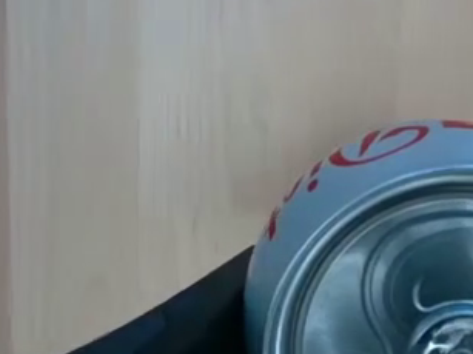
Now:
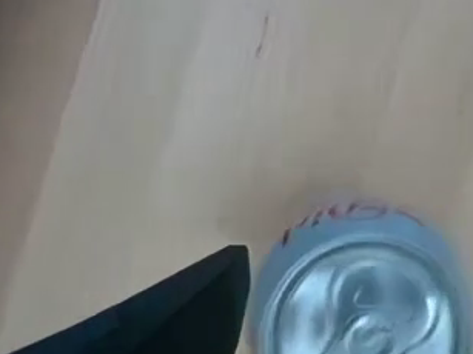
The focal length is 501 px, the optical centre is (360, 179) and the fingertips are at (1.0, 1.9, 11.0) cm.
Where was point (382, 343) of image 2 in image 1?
out of view
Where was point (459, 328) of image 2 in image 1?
out of view
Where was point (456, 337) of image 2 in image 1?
out of view
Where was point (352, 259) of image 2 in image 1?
[392, 226]
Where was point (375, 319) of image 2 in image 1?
[461, 325]
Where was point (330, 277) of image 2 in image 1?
[360, 271]
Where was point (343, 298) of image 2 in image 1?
[394, 301]
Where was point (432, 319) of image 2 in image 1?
out of view
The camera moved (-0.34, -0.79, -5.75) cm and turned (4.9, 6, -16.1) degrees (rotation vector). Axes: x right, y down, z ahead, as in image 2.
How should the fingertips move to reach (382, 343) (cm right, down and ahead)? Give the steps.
In image 1: out of view, so can't triangulate
Estimated depth: about 12.1 cm
Right of the camera = (x - centre x) * depth / focal length = (382 - 360) * 12.1 / 501 = 0.5 cm
Down from the camera = (y - centre y) * depth / focal length = (343 - 179) * 12.1 / 501 = 4.0 cm
Offset = (right, down, depth) - fingertips = (0.5, 4.0, 12.1) - (1.0, 1.9, 11.0) = (-0.5, 2.1, 1.1) cm
Is that point where the fingertips would close? no
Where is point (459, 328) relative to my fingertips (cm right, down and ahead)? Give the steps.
In image 1: out of view, so can't triangulate
Estimated depth: about 12.5 cm
Right of the camera = (x - centre x) * depth / focal length = (459 - 360) * 12.5 / 501 = 2.5 cm
Down from the camera = (y - centre y) * depth / focal length = (328 - 179) * 12.5 / 501 = 3.7 cm
Offset = (right, down, depth) - fingertips = (2.5, 3.7, 12.5) - (1.0, 1.9, 11.0) = (1.5, 1.8, 1.5) cm
Is that point where the fingertips would close? no
